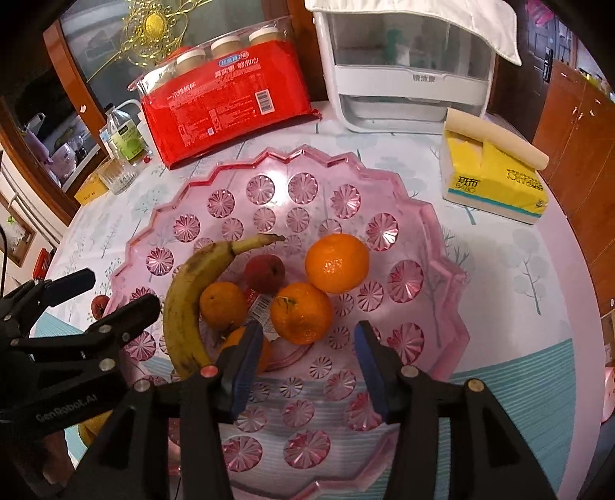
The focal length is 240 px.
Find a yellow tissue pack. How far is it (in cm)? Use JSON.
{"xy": [481, 177], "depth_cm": 18.0}
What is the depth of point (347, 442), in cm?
9.7
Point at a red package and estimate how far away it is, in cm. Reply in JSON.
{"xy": [240, 92], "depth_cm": 29.2}
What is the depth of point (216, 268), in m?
0.19
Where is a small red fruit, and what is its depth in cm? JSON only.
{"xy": [265, 271], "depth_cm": 18.4}
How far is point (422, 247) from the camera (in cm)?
14.0
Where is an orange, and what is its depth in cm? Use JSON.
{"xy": [338, 259], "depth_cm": 15.2}
